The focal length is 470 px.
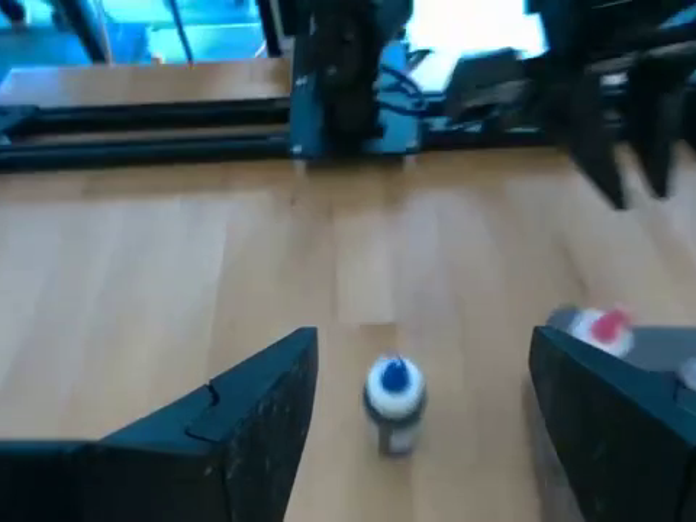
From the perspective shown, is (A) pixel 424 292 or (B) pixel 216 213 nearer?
(A) pixel 424 292

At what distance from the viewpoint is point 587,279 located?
0.37m

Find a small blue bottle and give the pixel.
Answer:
(393, 403)

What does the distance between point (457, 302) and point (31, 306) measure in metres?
0.33

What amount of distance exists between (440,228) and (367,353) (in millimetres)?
132

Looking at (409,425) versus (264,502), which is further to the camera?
(409,425)

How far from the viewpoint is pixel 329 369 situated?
0.34 metres

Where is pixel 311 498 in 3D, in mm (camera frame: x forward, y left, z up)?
(290, 22, -146)

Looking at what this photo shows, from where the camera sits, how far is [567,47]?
0.823 ft

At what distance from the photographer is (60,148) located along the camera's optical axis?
0.47 m

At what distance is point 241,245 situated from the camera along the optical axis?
0.41 meters

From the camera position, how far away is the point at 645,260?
0.37 metres

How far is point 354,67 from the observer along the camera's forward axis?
0.39 m

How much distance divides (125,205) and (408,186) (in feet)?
0.85

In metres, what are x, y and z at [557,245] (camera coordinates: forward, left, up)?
(0.388, -0.180, 0.013)

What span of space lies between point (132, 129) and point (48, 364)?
0.796 feet

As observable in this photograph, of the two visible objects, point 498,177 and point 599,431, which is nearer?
point 599,431

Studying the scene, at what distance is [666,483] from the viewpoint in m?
0.07
